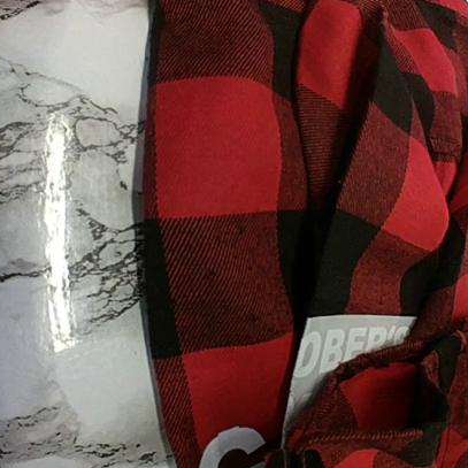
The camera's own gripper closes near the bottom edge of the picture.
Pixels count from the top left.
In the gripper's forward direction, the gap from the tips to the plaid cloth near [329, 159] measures 61 mm.
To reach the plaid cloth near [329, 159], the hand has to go right.
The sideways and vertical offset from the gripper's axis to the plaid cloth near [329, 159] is 11 mm right and 68 mm up.
